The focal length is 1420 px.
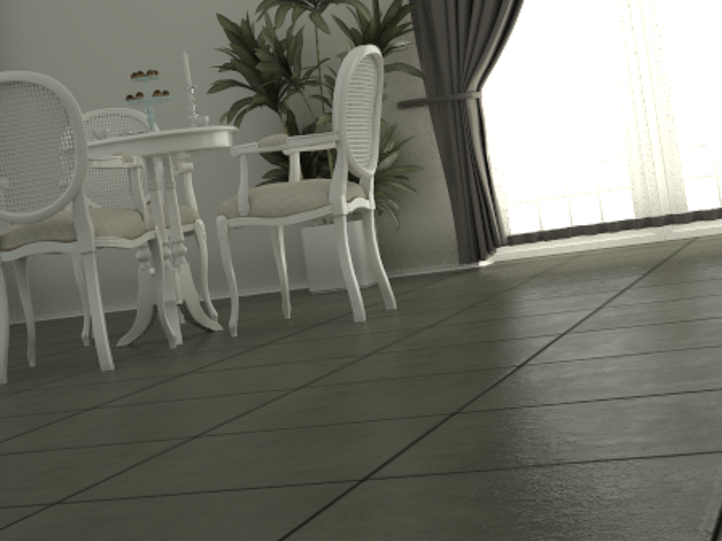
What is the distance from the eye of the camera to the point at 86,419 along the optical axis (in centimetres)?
371

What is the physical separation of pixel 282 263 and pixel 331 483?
3.67m

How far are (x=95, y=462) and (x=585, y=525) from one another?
1.38 m

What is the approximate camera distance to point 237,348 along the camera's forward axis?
508 centimetres

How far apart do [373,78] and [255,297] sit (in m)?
2.63

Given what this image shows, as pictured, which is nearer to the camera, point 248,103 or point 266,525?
point 266,525

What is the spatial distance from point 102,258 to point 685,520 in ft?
23.3

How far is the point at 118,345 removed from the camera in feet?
19.5

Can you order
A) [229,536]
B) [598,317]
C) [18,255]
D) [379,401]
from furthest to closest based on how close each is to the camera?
[18,255] → [598,317] → [379,401] → [229,536]

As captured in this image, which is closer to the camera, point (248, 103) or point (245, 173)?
point (245, 173)

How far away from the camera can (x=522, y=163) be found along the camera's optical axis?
7694mm

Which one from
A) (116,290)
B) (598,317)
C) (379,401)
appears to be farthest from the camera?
(116,290)

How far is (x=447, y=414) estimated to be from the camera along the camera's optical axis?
295cm

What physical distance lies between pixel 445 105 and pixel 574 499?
572cm

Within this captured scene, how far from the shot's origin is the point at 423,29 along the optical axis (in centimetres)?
770

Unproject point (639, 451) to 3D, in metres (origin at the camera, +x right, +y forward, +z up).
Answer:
(0.44, 2.30, -0.29)

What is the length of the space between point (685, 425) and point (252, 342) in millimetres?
2950

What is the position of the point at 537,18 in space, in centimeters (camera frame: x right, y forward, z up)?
(96, 763, 137)

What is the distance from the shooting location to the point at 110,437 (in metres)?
3.33

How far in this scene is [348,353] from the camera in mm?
4388

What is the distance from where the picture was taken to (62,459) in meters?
3.09

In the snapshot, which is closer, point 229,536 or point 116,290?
point 229,536

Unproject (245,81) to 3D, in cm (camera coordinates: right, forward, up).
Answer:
(-67, 825, 110)
